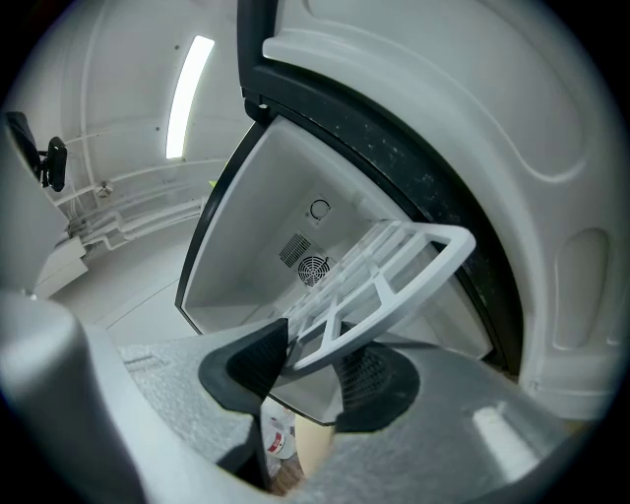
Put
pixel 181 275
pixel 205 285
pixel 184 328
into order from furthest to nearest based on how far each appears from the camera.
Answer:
pixel 184 328 > pixel 205 285 > pixel 181 275

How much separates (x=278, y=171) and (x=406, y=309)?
207 mm

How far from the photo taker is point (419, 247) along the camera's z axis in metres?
0.09

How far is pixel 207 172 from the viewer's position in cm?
235.6

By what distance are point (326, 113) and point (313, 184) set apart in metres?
0.27

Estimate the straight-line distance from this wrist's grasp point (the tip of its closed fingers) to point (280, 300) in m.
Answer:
0.34

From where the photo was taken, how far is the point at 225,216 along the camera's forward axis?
0.576 ft

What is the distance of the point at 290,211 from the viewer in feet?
1.15

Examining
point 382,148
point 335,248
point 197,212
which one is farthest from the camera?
point 197,212

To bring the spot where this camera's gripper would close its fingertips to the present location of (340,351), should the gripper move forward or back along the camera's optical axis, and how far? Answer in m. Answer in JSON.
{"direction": "back", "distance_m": 0.034}

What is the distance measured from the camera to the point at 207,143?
2.07 metres

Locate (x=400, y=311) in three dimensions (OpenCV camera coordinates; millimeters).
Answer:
(42, 31, 63)

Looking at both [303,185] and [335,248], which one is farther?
[335,248]

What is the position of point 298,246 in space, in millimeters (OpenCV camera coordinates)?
(-35, -4, 374)

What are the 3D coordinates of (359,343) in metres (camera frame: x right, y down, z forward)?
(0.025, 0.051, 0.070)

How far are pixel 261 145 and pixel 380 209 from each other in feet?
0.46

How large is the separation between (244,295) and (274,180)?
31.9 centimetres

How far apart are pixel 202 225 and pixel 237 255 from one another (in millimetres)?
122

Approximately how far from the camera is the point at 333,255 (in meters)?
0.35

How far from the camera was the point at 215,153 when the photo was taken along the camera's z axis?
2.38m

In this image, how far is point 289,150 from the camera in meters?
0.16

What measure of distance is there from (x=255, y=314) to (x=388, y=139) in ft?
1.39

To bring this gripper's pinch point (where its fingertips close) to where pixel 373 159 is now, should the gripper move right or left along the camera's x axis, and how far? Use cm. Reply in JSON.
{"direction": "right", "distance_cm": 4.1}

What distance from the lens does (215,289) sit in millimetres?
295

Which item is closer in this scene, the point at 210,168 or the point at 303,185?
the point at 303,185

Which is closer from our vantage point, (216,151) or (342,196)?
(342,196)

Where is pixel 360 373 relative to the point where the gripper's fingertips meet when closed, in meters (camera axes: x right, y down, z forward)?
(0.037, 0.025, -0.033)
